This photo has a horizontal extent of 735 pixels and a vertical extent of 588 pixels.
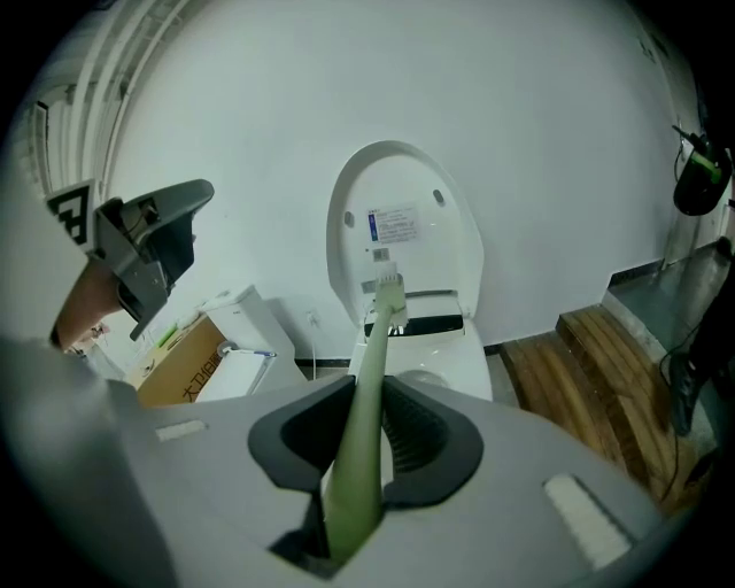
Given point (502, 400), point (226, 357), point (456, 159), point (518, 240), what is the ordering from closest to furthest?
point (456, 159) < point (518, 240) < point (502, 400) < point (226, 357)

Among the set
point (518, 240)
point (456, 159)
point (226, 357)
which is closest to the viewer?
point (456, 159)

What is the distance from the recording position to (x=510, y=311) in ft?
2.079

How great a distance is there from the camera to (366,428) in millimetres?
81

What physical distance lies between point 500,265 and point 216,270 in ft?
4.445

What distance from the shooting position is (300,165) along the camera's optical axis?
1.552 feet

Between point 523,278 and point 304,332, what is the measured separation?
1048mm

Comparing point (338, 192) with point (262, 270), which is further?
point (262, 270)

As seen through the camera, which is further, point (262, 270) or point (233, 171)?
point (262, 270)

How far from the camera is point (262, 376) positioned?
2.061 feet

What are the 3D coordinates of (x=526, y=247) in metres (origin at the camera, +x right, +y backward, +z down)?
(0.551, -0.484, -0.156)

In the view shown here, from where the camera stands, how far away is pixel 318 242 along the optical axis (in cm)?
60.8

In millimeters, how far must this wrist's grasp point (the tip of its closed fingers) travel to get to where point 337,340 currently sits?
825

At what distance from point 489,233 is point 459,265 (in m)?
0.182

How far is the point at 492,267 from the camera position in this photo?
0.550 metres

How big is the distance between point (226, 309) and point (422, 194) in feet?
2.838

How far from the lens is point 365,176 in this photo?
43.8 centimetres

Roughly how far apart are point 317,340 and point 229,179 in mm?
879

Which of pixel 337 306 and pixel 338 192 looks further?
pixel 337 306

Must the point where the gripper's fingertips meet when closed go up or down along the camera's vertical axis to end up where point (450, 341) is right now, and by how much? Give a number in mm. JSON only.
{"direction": "down", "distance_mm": 89}

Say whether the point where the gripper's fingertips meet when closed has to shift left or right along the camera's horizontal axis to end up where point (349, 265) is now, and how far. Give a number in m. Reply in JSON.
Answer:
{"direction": "left", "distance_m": 0.062}

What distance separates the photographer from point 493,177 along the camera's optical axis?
1.313 ft

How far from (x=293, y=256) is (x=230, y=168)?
1.529ft

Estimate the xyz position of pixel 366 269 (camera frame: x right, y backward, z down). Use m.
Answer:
(-0.014, -0.535, -0.069)

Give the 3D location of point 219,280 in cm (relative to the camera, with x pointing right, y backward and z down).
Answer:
(-87.3, -81.2, -6.1)

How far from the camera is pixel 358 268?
53.9 cm

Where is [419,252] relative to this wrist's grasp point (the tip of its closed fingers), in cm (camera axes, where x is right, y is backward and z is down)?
(14.6, -37.6, -16.6)
